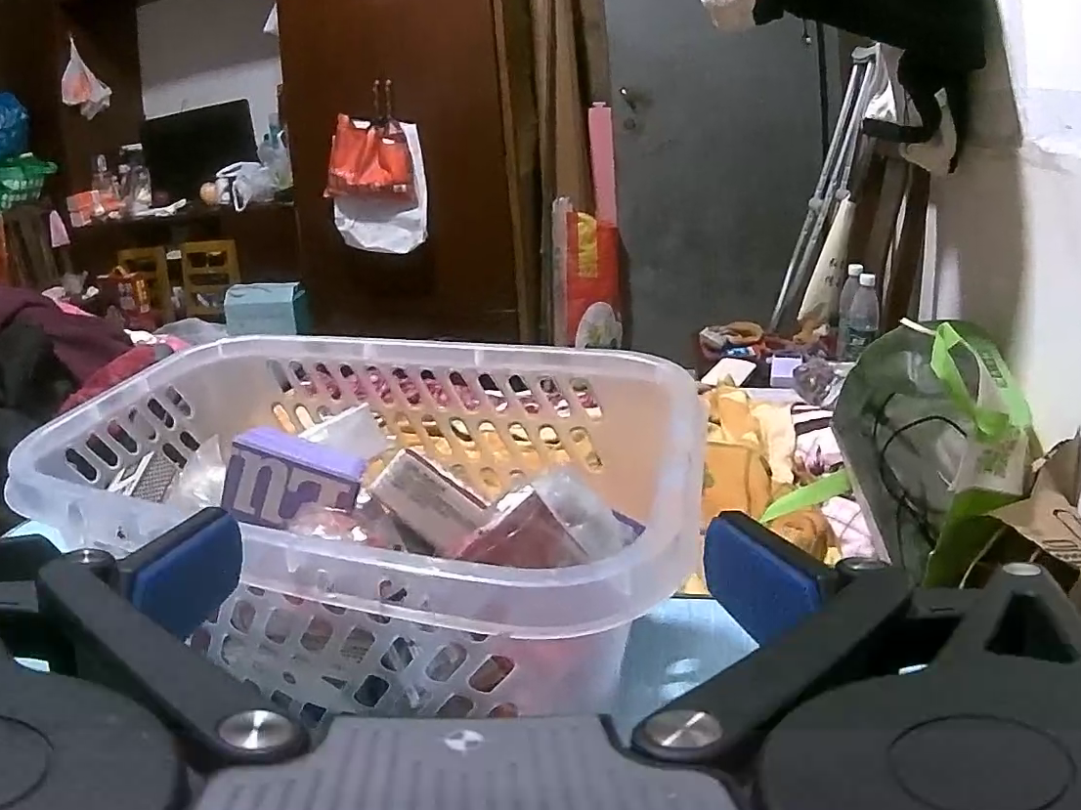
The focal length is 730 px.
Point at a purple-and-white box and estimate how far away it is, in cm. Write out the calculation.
Position in the image: (280, 473)
Endpoints: (227, 464), (353, 503)
Size in the image = sqrt((353 - 227)**2 + (503 - 464)**2) = 132 px
Real size ~ 5.4 cm
Depth = focal length * real size / size in the image = 730 * 5.4 / 132 = 29.9 cm
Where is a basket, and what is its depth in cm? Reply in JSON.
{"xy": [334, 627], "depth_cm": 23.3}
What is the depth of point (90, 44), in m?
2.778
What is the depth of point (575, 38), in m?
2.517
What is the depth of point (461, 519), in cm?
28.1
